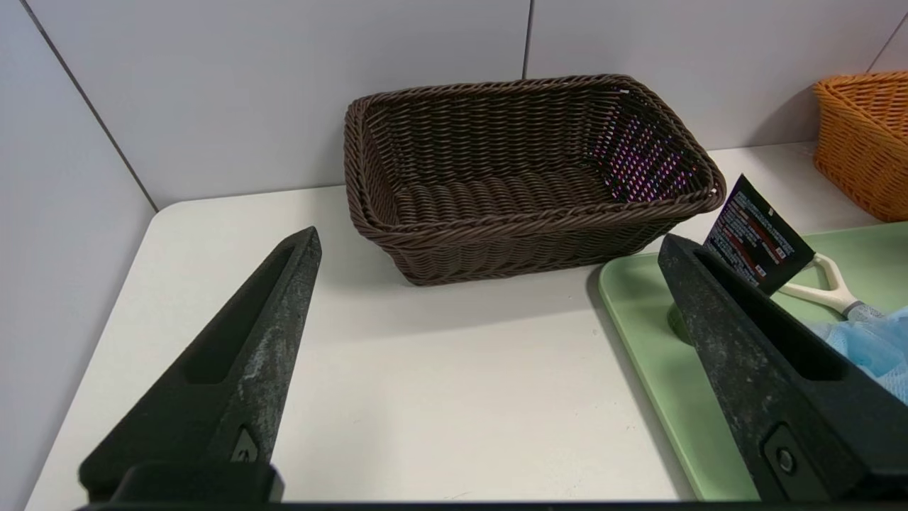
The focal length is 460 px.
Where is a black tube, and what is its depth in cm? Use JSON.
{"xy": [755, 238], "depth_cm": 30.1}
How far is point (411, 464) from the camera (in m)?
0.31
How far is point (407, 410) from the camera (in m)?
0.34
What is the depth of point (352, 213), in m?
0.33
